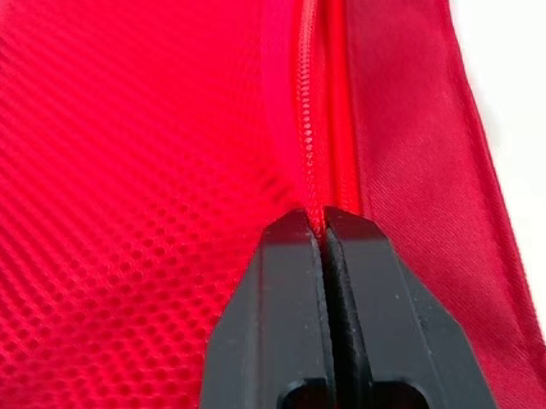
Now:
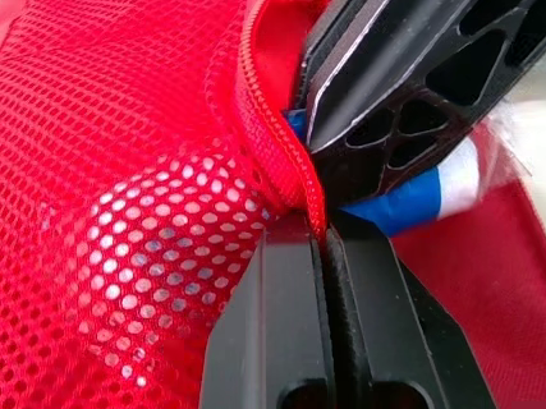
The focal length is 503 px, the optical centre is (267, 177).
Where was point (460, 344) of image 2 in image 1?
on the gripper
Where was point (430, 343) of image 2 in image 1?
on the gripper
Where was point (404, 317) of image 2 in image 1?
on the gripper
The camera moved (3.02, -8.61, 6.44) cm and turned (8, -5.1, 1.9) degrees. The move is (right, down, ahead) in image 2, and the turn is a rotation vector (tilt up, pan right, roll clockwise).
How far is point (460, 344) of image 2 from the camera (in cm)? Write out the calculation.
Same point in image 1: it moves with the camera, so can't triangulate
Depth ≈ 6.1 cm
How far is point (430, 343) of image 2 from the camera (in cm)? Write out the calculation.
Same point in image 1: it moves with the camera, so can't triangulate
Depth ≈ 6.0 cm
